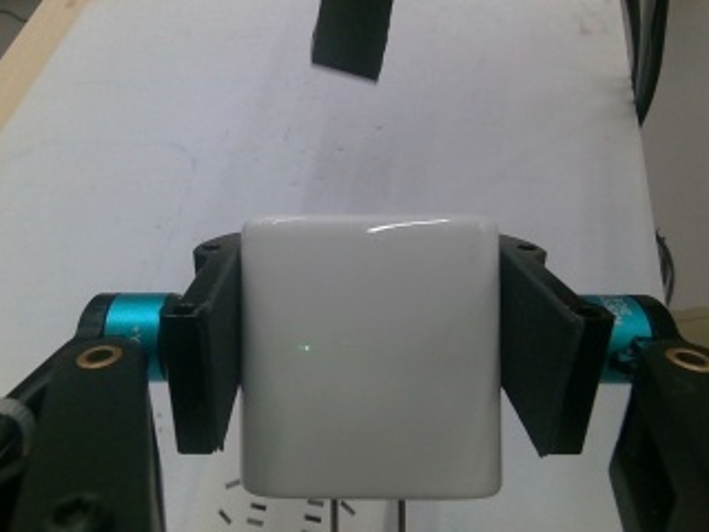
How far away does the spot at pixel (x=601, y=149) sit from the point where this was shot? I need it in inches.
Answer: Around 12.6 inches
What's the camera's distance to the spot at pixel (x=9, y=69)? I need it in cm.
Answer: Around 44.4 centimeters
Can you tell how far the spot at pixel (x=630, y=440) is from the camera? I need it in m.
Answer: Around 0.076 meters
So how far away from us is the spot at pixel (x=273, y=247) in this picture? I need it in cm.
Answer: Around 9.3 centimeters
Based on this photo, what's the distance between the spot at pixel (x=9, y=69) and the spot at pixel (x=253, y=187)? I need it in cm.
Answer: Around 31.6 centimeters
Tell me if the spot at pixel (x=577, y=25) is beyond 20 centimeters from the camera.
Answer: Yes
